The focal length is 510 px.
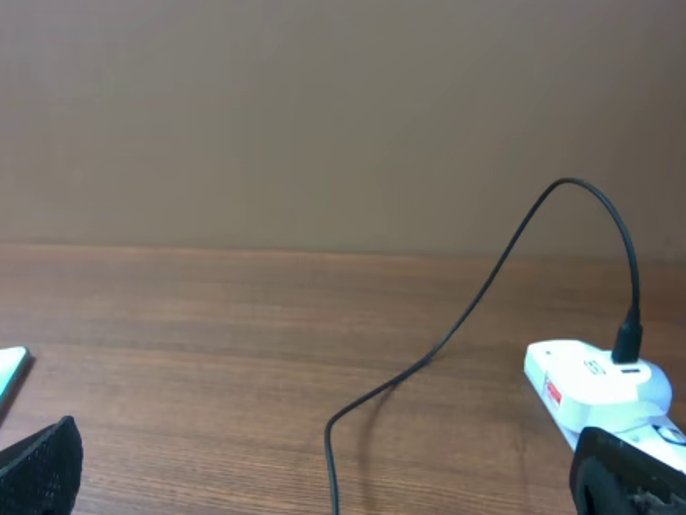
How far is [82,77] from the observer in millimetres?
600

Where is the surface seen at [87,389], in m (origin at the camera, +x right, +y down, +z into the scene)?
(-0.207, 0.107, 0.404)

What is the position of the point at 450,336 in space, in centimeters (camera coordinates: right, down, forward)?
(9.5, 7.0, 45.7)

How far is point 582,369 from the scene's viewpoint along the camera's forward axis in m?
0.340

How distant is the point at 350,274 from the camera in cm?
58.0

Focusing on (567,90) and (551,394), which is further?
(567,90)

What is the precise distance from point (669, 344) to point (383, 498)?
0.972 feet

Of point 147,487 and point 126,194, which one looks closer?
point 147,487

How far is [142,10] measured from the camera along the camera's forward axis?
557mm

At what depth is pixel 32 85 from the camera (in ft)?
2.011

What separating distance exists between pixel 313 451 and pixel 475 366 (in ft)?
0.512

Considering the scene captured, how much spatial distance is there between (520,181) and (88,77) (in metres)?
0.518

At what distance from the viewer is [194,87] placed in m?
0.585

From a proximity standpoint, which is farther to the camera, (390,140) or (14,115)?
(14,115)

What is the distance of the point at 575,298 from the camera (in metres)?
0.514

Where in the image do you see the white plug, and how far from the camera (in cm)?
[609, 380], 31.3 cm

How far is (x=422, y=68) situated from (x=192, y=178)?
30.4cm

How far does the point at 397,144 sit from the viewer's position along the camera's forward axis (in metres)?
0.578
